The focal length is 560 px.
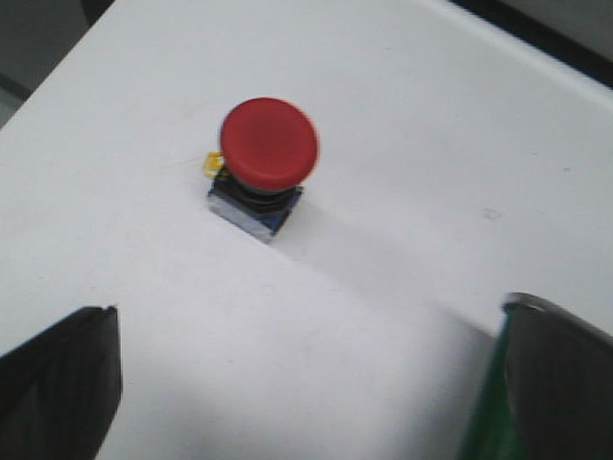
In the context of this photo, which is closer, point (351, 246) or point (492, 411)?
point (492, 411)

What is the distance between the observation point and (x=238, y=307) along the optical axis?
0.877 ft

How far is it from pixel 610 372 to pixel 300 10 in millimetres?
294

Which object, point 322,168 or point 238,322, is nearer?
point 238,322

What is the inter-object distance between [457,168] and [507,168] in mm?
30

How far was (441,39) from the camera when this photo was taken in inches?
13.24

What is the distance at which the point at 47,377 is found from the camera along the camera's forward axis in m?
0.078

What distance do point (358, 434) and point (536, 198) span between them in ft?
0.524

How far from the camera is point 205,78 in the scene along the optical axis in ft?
0.993

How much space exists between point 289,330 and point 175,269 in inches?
2.40

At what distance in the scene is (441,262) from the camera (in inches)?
11.37

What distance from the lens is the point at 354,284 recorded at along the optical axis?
0.914 ft

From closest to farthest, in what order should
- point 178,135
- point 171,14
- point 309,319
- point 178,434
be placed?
point 178,434 < point 309,319 < point 178,135 < point 171,14

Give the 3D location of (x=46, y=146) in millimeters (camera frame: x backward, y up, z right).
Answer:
(-278, 41, -126)

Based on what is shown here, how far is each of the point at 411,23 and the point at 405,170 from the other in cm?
9.9

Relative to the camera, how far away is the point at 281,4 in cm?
32.7

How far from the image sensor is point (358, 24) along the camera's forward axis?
1.085ft

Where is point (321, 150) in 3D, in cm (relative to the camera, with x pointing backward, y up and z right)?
(-30.0, 4.3, 0.8)

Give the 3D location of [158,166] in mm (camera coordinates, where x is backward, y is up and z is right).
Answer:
(-283, 32, -74)

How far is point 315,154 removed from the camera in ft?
0.711

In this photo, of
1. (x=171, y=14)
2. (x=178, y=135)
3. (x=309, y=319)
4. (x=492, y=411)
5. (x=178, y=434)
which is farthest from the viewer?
(x=171, y=14)

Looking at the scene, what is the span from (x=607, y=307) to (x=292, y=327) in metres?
0.166

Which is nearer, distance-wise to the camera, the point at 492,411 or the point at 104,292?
the point at 492,411
